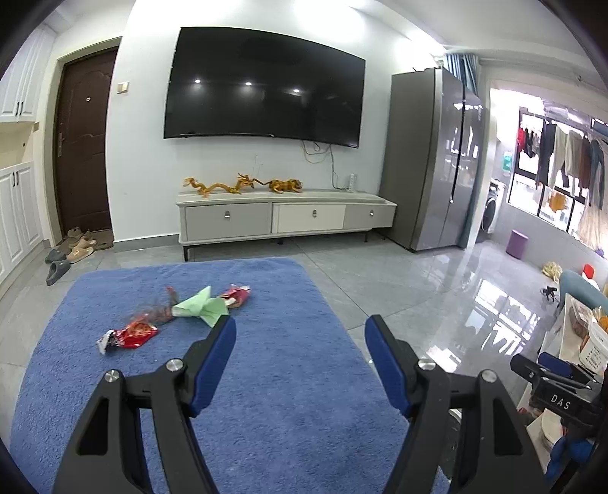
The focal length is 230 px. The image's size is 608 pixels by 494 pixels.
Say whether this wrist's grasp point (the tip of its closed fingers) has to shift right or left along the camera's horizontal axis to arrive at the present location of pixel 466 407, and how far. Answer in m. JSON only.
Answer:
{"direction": "right", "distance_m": 0.063}

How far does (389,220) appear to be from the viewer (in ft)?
6.74

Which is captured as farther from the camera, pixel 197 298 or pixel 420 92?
pixel 420 92

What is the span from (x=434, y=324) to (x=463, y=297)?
502mm

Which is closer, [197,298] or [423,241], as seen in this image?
[197,298]

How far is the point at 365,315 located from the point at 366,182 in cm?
144.4

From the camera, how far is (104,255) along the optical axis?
1.35 meters

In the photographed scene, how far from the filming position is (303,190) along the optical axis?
72.42 inches

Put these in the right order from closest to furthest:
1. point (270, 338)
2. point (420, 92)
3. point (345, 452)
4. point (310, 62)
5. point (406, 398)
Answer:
point (406, 398)
point (345, 452)
point (270, 338)
point (310, 62)
point (420, 92)

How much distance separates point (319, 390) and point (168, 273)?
1.299 ft

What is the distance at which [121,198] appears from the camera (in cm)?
129.3

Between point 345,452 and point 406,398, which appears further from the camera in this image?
point 345,452

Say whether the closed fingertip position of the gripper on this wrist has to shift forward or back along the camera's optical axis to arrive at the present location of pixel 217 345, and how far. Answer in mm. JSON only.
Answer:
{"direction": "back", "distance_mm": 43}

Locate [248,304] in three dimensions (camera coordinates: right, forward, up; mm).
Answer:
(-94, 405, -87)

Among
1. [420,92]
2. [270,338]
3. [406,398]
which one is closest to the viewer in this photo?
[406,398]

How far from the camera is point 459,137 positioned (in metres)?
1.57

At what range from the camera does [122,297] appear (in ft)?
1.18

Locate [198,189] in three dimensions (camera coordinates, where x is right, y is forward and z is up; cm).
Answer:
(-71.6, 146.6, 46.2)

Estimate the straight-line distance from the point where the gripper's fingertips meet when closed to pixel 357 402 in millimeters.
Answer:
202

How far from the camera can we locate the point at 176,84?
1.06 metres

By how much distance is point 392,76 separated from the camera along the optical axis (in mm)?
1675

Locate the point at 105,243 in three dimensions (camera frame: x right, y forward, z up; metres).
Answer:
(-1.692, 1.485, 0.111)

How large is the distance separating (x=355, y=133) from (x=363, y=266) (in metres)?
1.13

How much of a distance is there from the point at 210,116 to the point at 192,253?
96.7 cm

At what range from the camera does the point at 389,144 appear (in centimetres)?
196.7

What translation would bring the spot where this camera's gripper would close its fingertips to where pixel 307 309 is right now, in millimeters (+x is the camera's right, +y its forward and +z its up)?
(11, 280, -60)
